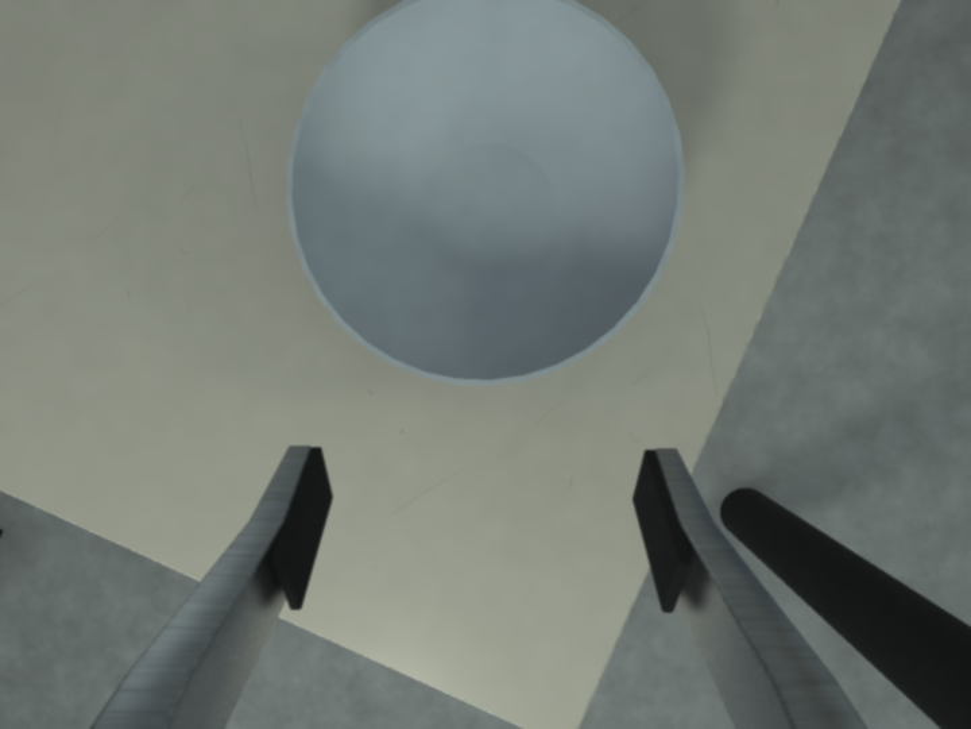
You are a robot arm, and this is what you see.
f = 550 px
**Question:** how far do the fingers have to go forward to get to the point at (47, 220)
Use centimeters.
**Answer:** 24.2 centimetres.

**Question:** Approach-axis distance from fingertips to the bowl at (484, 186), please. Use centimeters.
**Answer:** 23.0 centimetres.

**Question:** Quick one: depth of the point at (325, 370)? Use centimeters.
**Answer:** 33.6 centimetres.

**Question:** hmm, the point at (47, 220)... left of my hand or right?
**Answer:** Left.

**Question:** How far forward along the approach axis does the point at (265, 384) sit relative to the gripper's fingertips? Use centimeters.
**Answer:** 17.6 centimetres.

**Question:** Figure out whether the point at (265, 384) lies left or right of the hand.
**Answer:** Left.

